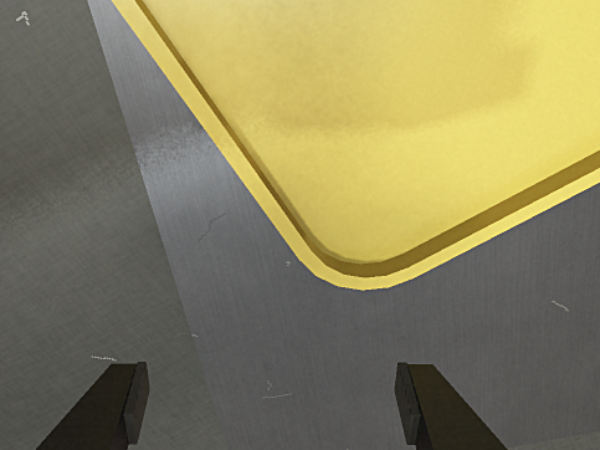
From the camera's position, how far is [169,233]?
264 millimetres

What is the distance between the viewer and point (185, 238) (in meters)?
0.266

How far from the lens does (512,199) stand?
26.8 centimetres

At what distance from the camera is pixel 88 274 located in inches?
10.66

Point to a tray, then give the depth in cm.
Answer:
[420, 60], 23.4 cm

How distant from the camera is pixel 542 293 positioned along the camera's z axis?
303mm

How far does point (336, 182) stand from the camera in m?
0.257

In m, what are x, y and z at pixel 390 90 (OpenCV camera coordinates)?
(0.034, -0.051, 0.239)

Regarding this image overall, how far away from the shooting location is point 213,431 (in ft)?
1.078

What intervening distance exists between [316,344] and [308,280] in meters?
0.039

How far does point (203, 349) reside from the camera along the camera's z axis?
298mm

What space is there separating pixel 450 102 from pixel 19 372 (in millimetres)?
231

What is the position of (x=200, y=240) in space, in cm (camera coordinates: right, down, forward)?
(-4.3, 0.7, 26.7)
